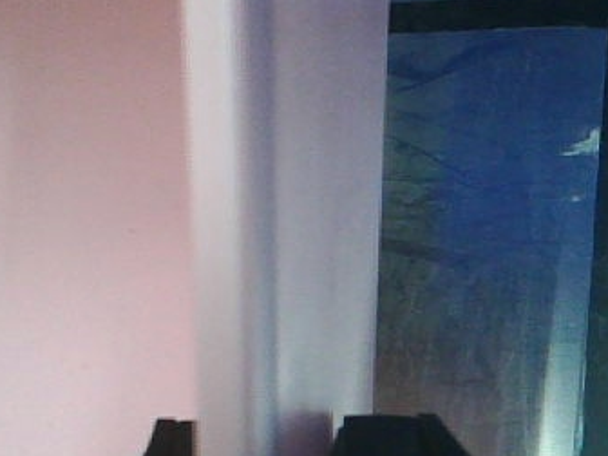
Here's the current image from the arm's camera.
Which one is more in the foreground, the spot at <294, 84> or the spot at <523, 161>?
The spot at <294, 84>
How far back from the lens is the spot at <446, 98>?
35.8 cm
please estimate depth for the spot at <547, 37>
35.9 cm
